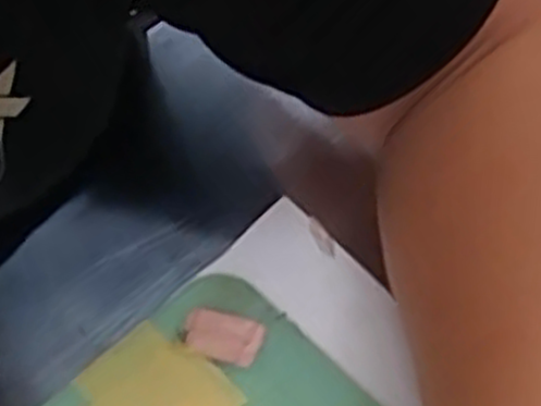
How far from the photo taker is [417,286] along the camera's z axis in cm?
32.4

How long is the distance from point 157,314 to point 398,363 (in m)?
0.10

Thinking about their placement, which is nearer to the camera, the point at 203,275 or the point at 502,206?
the point at 502,206

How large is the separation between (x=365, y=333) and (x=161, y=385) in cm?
8.7

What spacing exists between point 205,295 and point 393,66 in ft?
0.40

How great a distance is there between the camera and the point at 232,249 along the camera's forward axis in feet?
1.24

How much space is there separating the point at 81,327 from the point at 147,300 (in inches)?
1.17

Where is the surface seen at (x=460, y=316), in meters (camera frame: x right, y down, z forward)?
(0.065, 0.039, 0.300)

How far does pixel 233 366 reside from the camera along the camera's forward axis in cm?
34.9

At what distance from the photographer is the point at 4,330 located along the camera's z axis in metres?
0.36

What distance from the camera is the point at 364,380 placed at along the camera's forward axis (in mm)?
354

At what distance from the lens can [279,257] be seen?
377 millimetres

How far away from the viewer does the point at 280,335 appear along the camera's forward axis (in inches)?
14.14

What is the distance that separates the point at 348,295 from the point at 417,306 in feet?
0.18

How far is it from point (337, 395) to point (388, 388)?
0.02 meters

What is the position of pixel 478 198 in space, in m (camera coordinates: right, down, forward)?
(0.075, -0.001, 0.317)

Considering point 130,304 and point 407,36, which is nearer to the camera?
point 407,36

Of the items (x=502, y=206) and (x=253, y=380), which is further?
(x=253, y=380)

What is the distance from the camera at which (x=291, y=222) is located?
1.264 ft

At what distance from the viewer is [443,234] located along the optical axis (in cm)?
31.9

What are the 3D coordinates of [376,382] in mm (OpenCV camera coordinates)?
(43, 73, 353)
